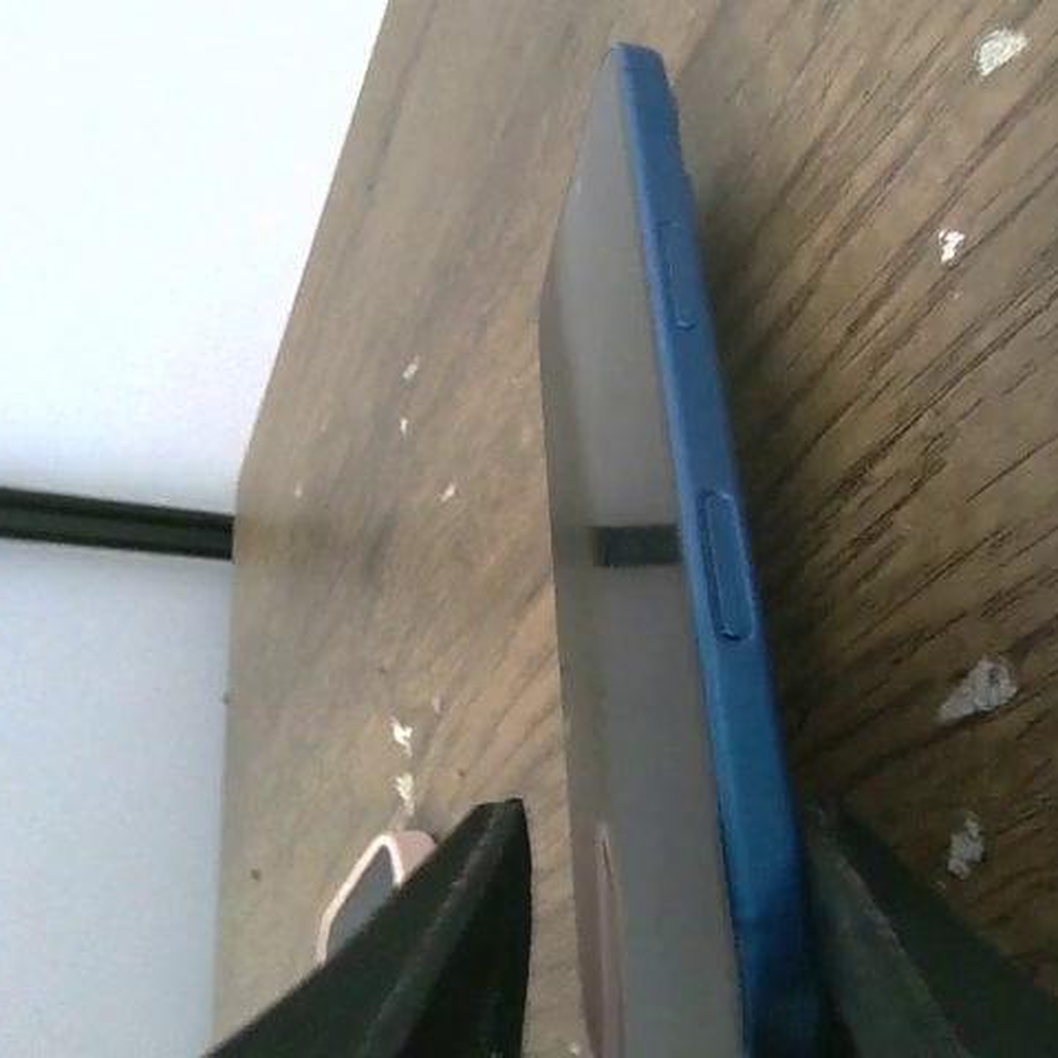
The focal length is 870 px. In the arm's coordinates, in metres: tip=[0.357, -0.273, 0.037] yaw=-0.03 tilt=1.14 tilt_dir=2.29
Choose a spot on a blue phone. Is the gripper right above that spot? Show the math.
Blue phone: pixel (686, 847)
Going straight down, the gripper lands at: (660, 851)
Offset right in the picture ≈ 0.008 m
Offset up in the picture ≈ 0.001 m
Picture right, in the arm's axes = (cos(yaw), sin(yaw)) = (cos(-0.03), sin(-0.03)) = (1.000, -0.030)
Picture up, in the arm's axes = (-sin(yaw), cos(yaw)) = (0.030, 1.000)
Move = offset right × picture right + offset up × picture up = 0.008 × (1.000, -0.030) + 0.001 × (0.030, 1.000) = (0.008, 0.001) m
New position = tip + move = (0.357, -0.273) + (0.008, 0.001) = (0.365, -0.272) m
Length of the move = √(0.008² + 0.001²) = 0.008 m
Lined up (within 0.02 m)? 0.008 < 0.02, so yes
